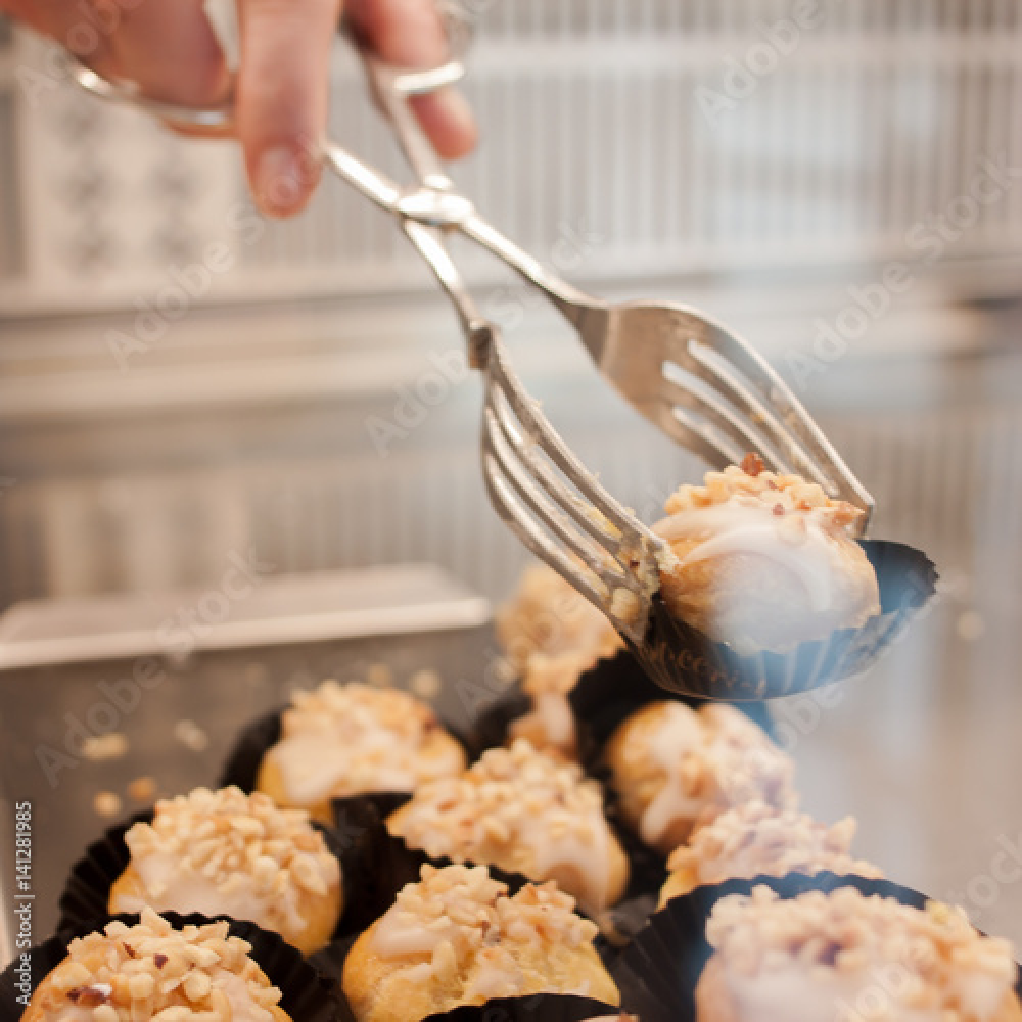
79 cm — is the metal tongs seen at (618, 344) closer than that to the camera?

yes

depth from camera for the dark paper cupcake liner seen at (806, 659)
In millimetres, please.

about 352 mm

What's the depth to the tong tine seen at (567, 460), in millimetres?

about 360 mm

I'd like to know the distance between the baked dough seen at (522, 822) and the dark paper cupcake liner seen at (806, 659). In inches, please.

about 4.1 in

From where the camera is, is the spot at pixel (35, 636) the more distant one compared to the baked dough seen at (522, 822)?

yes

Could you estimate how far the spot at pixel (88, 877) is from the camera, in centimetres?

about 41.9 cm

